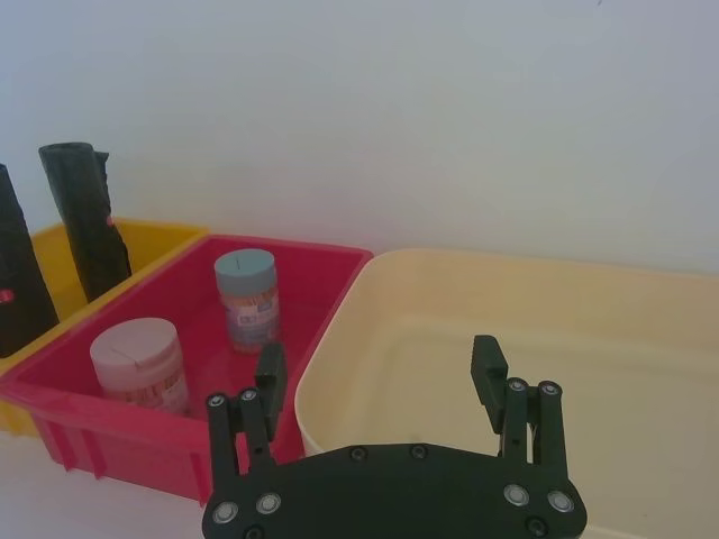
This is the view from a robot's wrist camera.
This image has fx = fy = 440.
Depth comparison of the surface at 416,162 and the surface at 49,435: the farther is the surface at 416,162.
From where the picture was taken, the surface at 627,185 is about 0.357 m away.
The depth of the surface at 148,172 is 0.531 m.
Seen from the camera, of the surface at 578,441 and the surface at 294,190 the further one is the surface at 294,190.
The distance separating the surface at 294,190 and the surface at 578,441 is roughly 0.342 m.
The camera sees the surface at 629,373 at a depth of 0.359 m.
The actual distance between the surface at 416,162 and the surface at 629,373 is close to 0.256 m.
